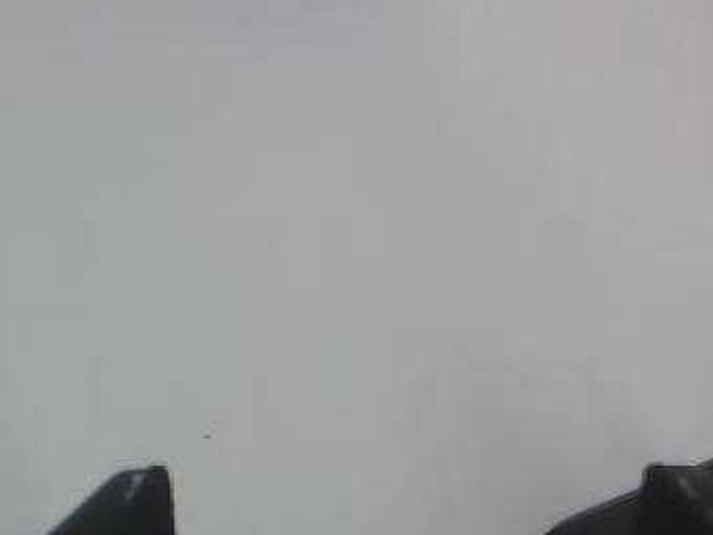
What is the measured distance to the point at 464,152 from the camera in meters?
0.394

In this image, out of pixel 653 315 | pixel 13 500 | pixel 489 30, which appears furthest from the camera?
pixel 489 30

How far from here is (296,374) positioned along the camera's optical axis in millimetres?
353

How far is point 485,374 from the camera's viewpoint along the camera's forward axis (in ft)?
1.174

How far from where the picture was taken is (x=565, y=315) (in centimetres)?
36.9

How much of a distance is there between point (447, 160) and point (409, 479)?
0.123 metres

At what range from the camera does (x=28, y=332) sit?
352mm

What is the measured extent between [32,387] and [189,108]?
0.119m

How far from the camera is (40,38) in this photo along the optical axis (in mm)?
401

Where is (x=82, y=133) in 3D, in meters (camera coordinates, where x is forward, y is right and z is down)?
(0.385, -0.101, -0.050)

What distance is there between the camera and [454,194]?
1.268 ft

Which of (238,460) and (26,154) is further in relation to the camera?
(26,154)

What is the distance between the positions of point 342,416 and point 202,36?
162 mm

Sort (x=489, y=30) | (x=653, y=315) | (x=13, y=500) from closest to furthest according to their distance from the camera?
(x=13, y=500) < (x=653, y=315) < (x=489, y=30)

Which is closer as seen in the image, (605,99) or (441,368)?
(441,368)

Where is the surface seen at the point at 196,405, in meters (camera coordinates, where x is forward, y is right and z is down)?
(0.346, -0.053, 0.046)

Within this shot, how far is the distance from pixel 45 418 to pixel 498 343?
15.5 centimetres

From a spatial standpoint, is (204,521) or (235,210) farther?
(235,210)

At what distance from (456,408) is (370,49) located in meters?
0.150

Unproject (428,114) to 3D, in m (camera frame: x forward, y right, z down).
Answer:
(0.400, 0.028, -0.060)

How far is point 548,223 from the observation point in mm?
384

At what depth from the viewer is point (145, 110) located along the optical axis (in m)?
0.391

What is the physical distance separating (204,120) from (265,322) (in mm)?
85
